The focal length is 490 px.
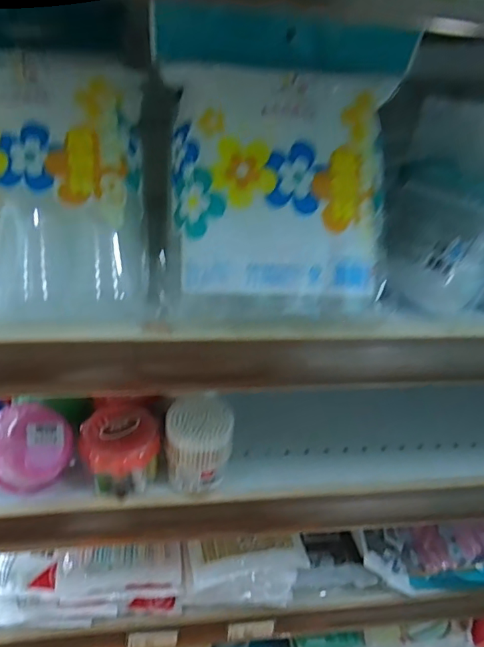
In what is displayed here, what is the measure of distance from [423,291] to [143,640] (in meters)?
0.529

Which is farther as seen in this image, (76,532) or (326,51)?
(76,532)

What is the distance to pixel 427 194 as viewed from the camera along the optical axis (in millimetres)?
426

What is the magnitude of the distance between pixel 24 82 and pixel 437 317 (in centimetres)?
36.1

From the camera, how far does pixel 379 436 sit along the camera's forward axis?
0.558 meters

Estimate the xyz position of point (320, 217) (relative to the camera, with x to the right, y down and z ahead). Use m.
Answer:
(0.055, -0.074, 0.351)

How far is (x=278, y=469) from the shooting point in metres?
0.540

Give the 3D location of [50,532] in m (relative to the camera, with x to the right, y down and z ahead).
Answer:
(-0.202, 0.220, 0.516)

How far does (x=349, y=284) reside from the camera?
36.5 cm

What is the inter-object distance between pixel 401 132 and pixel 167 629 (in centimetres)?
61.7

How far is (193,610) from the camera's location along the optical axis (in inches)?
24.14

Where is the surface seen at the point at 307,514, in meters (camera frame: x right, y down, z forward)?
(0.080, 0.233, 0.601)

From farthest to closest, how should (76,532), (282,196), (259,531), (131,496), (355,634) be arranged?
(355,634) → (259,531) → (76,532) → (131,496) → (282,196)

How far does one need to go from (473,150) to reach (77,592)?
60.3cm

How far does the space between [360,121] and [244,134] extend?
8.2 centimetres

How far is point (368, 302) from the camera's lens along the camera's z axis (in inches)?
14.86

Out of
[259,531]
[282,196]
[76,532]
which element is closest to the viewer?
[282,196]

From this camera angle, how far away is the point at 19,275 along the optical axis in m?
0.343

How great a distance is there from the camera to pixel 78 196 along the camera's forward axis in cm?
33.9

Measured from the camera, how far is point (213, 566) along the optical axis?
576 millimetres

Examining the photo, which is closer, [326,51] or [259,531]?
[326,51]

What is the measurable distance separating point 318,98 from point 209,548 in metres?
0.498

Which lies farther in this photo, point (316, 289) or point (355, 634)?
point (355, 634)
